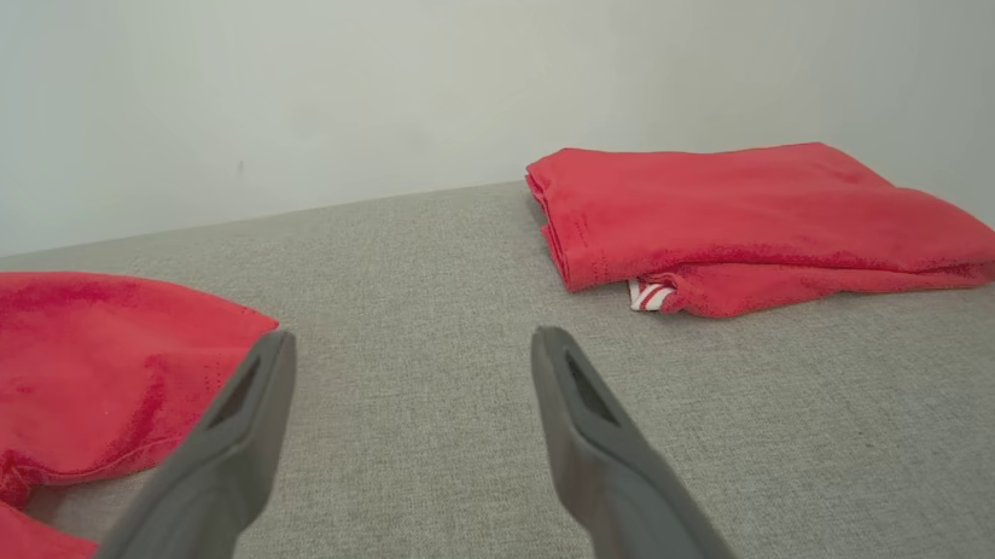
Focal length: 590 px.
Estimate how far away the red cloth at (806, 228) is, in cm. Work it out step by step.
Real span ≈ 22.3 cm
Endpoints: (545, 234), (984, 225)
Apparent span = √((984 − 545)² + (234 − 225)²) = 439 px
Distance = focal length × real span ÷ apparent span = 590 × 22.3 ÷ 439 = 30.0 cm
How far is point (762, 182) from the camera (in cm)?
33.5
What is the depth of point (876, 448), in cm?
21.2
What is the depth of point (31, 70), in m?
0.546
